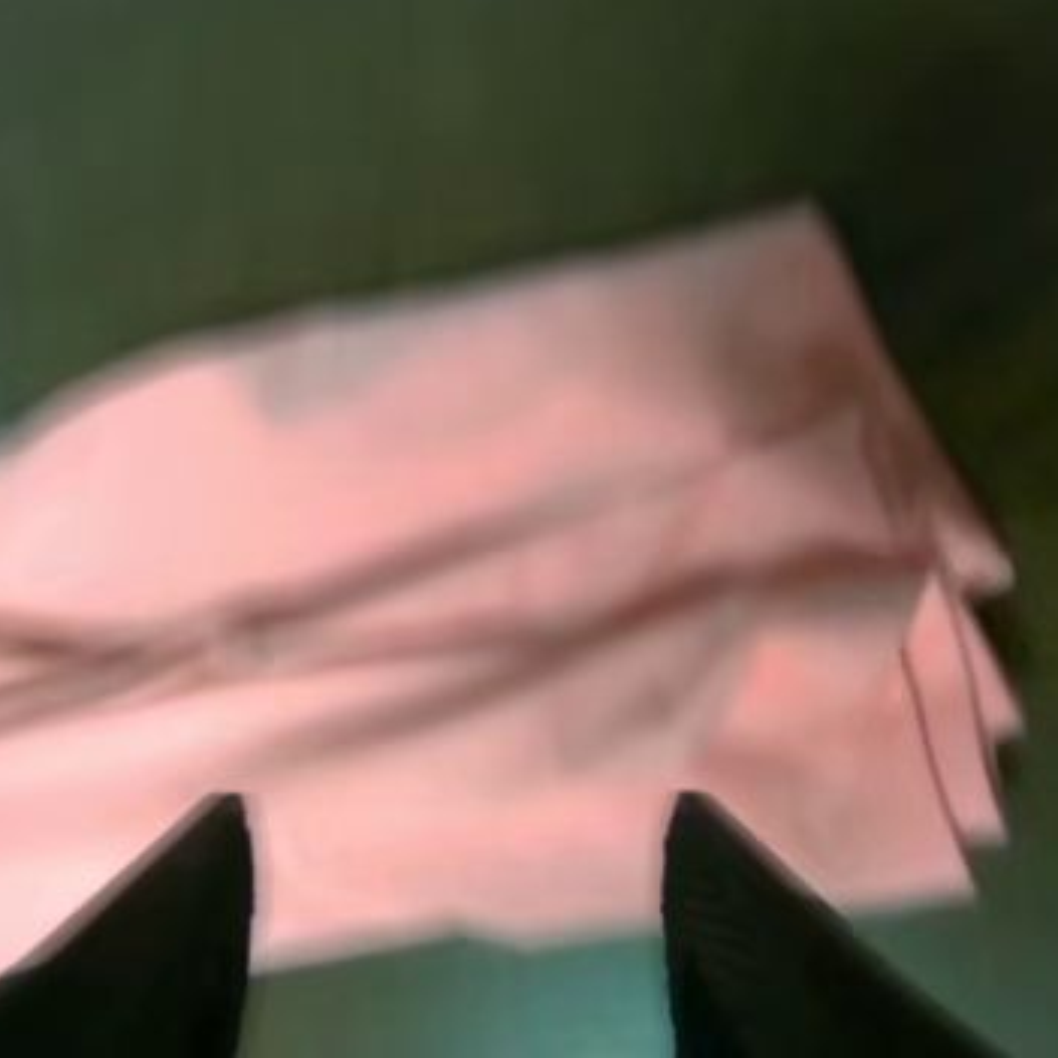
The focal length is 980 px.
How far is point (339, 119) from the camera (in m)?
0.276
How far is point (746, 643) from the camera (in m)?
0.210
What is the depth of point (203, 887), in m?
0.076
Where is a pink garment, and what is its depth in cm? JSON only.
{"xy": [504, 559], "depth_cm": 23.4}
